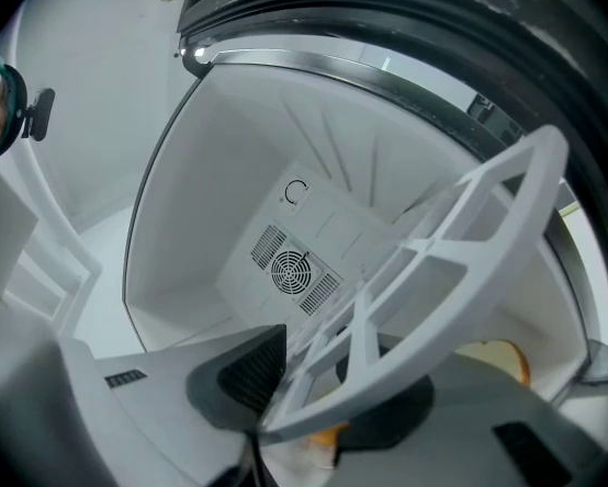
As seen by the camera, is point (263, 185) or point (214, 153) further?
point (263, 185)

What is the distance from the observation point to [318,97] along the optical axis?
0.256 ft

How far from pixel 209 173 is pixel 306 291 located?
9.56 inches

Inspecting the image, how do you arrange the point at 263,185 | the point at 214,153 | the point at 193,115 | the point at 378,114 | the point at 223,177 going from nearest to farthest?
the point at 378,114
the point at 193,115
the point at 214,153
the point at 223,177
the point at 263,185

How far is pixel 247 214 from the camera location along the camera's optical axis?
31.9 centimetres

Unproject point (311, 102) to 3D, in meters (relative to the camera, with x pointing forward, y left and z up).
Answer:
(0.088, -0.003, 0.090)

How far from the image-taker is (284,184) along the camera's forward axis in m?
0.307

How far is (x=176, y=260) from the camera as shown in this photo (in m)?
0.248

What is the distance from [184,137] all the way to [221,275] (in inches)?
11.91

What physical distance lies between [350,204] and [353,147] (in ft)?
0.518

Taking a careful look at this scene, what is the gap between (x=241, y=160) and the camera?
229 millimetres

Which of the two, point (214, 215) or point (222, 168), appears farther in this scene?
point (214, 215)

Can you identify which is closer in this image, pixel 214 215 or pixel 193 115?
pixel 193 115

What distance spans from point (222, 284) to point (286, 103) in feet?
1.247

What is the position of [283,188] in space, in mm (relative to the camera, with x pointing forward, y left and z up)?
(308, 39, 106)

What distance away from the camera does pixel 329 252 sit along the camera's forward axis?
0.277 metres

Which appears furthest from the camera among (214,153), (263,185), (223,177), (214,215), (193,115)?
(263,185)

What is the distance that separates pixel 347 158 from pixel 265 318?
32.7cm

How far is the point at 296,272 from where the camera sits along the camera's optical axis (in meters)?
0.292

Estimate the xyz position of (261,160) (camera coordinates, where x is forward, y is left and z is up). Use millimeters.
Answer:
(256, 70, 136)

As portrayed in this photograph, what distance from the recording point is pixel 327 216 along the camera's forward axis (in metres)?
0.278

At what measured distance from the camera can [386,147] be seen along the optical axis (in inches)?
3.16

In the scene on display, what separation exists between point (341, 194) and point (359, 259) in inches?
4.37
